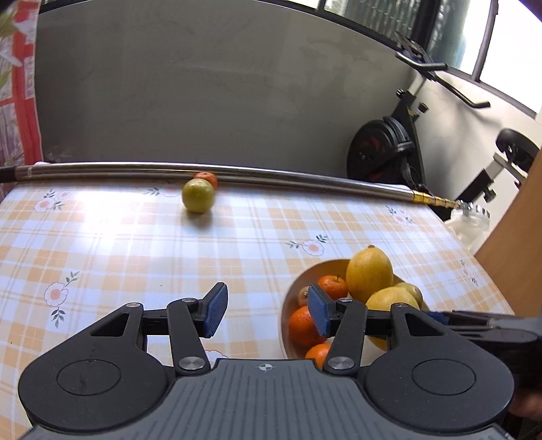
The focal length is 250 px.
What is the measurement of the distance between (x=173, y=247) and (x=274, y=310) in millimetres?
137

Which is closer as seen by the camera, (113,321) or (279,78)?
(113,321)

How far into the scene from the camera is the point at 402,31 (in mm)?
1173

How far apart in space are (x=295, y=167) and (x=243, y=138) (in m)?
0.396

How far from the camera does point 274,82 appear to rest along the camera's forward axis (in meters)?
1.194

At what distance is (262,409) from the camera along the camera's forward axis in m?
0.045

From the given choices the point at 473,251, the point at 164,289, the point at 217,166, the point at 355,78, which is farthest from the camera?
the point at 355,78

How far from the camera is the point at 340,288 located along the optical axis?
25.1 centimetres

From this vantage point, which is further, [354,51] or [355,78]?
[355,78]

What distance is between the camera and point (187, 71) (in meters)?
1.061

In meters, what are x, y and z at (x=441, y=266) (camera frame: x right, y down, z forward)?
(0.313, 0.067, 0.371)

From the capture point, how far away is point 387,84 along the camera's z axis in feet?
4.201

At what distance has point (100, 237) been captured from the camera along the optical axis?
0.265 metres

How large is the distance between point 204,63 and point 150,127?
44.9 cm

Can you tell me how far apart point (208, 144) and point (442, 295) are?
1.342 meters

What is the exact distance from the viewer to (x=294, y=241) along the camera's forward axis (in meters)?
0.341

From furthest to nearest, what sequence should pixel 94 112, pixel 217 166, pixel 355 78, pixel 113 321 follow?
1. pixel 355 78
2. pixel 94 112
3. pixel 217 166
4. pixel 113 321

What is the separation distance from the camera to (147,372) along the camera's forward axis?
54 millimetres

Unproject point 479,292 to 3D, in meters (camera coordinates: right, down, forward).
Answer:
(0.398, 0.120, 0.336)

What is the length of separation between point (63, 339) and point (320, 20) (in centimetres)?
152.5

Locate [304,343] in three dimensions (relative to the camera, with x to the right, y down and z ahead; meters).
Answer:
(0.034, 0.101, 0.205)

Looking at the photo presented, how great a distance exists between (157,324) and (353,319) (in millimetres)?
73

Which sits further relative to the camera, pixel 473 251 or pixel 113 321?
pixel 473 251
